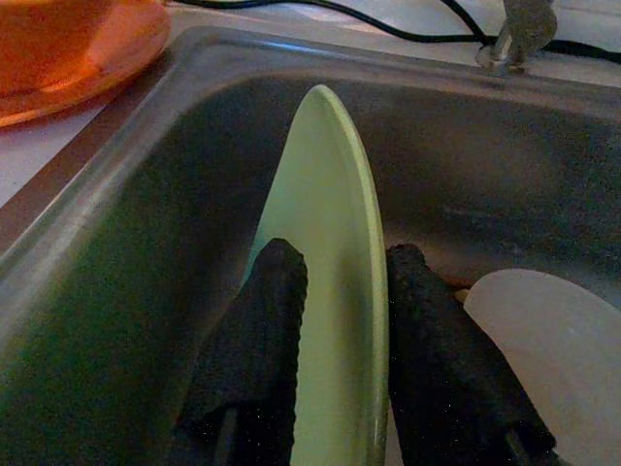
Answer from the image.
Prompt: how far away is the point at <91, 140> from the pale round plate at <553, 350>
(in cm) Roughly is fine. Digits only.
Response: 37

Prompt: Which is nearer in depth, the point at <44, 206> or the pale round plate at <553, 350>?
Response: point at <44, 206>

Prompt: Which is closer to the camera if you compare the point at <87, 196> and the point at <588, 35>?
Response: point at <87, 196>

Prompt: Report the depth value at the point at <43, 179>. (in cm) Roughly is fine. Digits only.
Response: 17

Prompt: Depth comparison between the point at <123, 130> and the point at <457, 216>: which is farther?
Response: point at <457, 216>

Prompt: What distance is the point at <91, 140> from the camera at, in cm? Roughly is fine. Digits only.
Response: 20

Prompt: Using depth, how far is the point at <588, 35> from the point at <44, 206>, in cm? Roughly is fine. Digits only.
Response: 45

